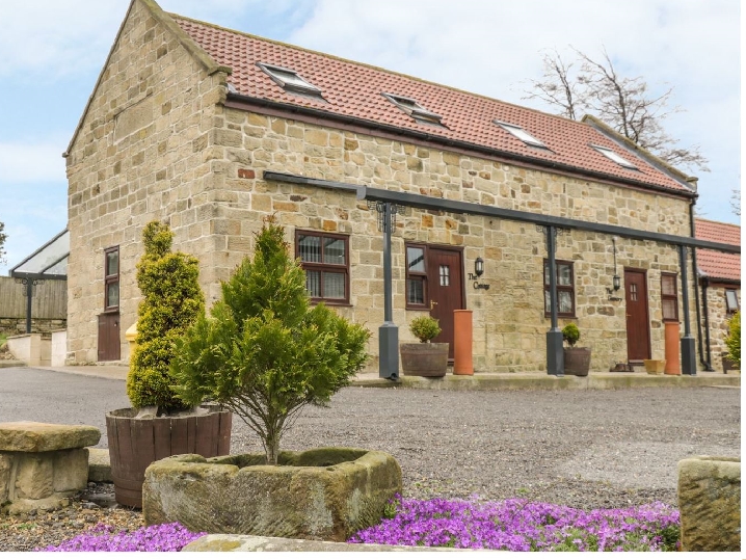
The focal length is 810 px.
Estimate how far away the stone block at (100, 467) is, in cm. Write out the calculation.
Edges: (100, 448), (100, 482)
Real size ≈ 23.8 cm
Size in the image = 482 − 448 = 34 px
Distance from the camera = focal length × real size / size in the image = 810 × 23.8 / 34 = 567.0 cm
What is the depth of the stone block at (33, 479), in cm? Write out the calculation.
Edges: (33, 453), (33, 499)
Real size ≈ 28.8 cm
Size in the image = 499 − 453 = 46 px
Distance from the camera = focal length × real size / size in the image = 810 × 28.8 / 46 = 507.1 cm
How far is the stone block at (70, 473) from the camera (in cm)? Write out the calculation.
Edges: (71, 449), (71, 492)
Real size ≈ 27.7 cm
Size in the image = 492 − 449 = 43 px
Distance from the camera = focal length × real size / size in the image = 810 × 27.7 / 43 = 521.8 cm
